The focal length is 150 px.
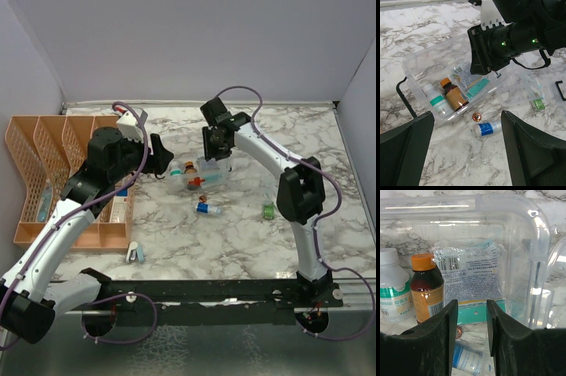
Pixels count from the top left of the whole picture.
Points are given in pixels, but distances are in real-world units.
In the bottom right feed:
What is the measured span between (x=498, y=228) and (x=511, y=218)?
20mm

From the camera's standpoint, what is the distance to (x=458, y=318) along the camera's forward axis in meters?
0.201

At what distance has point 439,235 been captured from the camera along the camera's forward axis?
20.7 centimetres

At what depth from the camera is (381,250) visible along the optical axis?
0.656 feet

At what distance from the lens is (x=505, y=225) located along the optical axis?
191mm

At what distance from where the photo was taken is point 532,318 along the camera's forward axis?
0.238 meters

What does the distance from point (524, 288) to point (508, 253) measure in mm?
58

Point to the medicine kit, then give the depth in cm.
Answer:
(522, 248), 19.9 cm

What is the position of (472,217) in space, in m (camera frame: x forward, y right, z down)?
(0.193, -0.001, -0.083)

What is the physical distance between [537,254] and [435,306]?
154 millimetres

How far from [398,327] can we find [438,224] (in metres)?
0.199

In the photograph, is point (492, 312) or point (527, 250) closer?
point (492, 312)

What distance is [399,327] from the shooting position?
283 millimetres

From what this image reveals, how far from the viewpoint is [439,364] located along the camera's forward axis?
0.074 meters

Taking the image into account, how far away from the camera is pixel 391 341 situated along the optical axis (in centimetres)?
4.0

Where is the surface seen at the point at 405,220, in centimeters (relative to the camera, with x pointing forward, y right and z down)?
(20.6, -9.1, -8.3)

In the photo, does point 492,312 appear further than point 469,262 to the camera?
No

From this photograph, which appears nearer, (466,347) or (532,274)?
(532,274)
